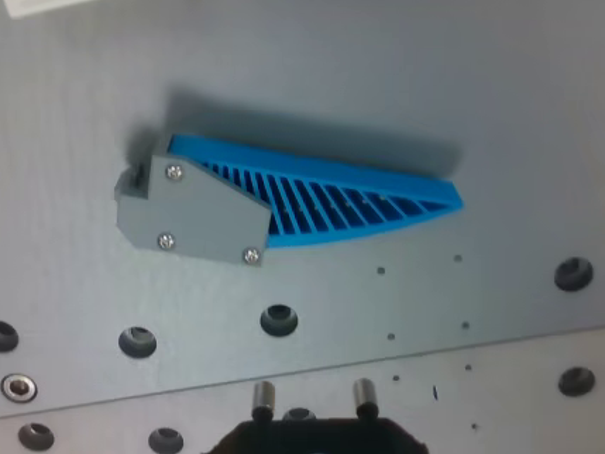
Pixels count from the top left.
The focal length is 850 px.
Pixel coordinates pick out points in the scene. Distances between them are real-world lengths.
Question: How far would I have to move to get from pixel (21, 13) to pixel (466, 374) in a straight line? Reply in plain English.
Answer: The vector from pixel (21, 13) to pixel (466, 374) has a length of 265 mm.

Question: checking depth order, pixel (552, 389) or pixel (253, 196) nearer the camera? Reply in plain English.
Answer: Between pixel (552, 389) and pixel (253, 196), the one closer to the camera is pixel (253, 196).

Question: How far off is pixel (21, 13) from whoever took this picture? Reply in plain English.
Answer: Judging by eye, pixel (21, 13) is 308 mm from the camera.

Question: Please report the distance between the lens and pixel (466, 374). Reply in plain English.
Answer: From the lens, pixel (466, 374) is about 429 mm away.

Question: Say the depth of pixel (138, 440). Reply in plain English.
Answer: The depth of pixel (138, 440) is 442 mm.

